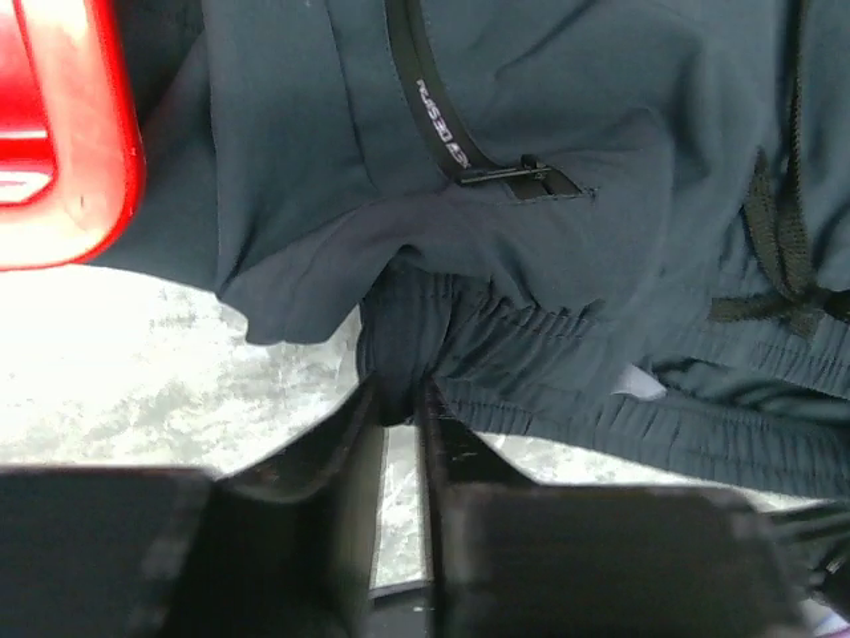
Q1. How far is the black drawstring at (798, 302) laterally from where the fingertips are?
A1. 17.2 cm to the right.

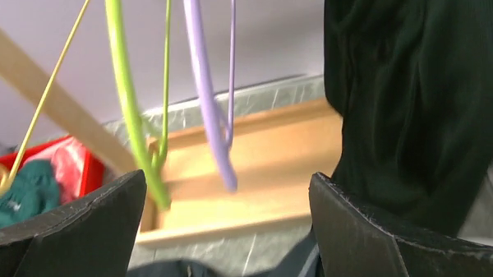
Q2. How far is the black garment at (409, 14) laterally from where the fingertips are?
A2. 12.5 cm to the right.

